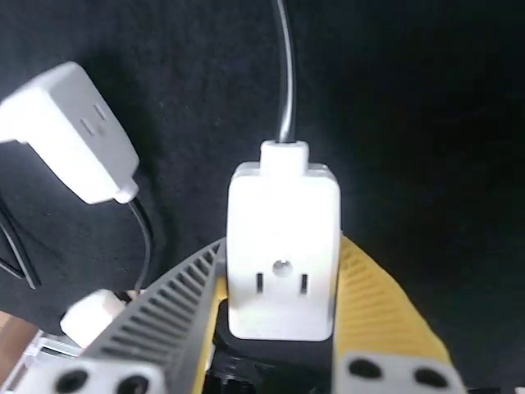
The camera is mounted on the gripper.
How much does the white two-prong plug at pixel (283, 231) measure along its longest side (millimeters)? 61 mm
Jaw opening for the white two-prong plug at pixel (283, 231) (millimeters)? 33 mm
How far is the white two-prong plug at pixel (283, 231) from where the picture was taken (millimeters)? 108 mm
